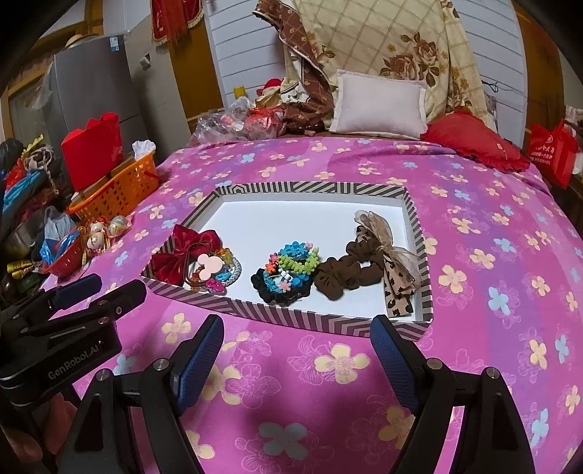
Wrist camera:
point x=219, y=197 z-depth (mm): 396
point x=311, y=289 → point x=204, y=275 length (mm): 128
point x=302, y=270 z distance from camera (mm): 223
